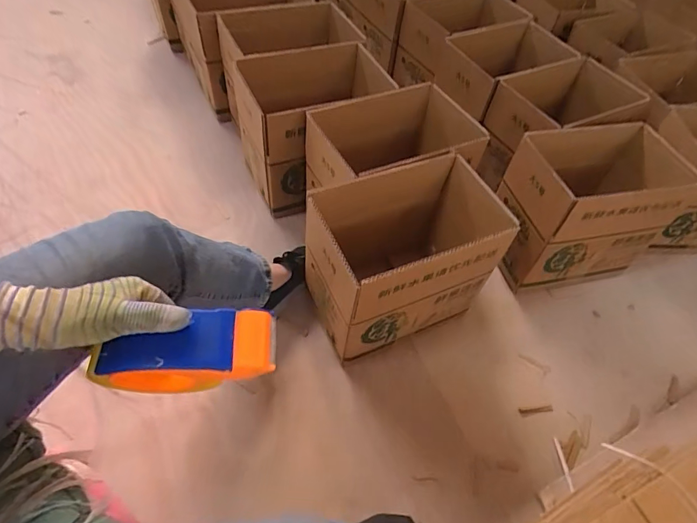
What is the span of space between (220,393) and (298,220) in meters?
0.509

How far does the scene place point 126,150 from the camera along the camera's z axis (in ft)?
4.549

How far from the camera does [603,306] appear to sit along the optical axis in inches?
39.27

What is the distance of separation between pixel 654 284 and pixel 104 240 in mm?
1172

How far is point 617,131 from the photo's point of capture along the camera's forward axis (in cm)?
87.8

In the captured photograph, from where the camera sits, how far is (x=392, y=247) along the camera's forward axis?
3.058ft

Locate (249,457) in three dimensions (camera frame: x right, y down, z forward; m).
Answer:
(-0.174, 0.346, 0.769)

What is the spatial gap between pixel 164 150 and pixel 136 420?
85.9 centimetres

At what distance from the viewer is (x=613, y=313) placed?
989mm

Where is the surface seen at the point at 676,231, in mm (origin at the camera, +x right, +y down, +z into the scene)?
(806, -74, 1017)

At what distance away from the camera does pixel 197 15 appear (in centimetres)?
132.1

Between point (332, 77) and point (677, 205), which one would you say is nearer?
point (677, 205)

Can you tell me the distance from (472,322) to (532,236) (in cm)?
22.3

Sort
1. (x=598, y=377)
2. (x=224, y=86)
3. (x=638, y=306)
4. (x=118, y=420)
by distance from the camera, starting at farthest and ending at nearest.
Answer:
(x=224, y=86) > (x=638, y=306) > (x=598, y=377) > (x=118, y=420)

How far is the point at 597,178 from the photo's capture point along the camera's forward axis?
39.99 inches

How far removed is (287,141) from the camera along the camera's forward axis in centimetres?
97.2

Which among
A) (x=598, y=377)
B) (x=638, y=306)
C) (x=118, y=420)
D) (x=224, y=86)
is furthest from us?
(x=224, y=86)

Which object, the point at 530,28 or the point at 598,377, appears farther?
the point at 530,28

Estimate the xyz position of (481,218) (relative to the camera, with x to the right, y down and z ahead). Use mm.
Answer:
(245, -78, 774)

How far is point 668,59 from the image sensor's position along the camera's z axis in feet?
3.383

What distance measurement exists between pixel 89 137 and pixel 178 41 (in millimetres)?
666

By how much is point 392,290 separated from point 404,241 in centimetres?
26.4

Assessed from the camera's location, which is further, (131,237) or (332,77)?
(332,77)
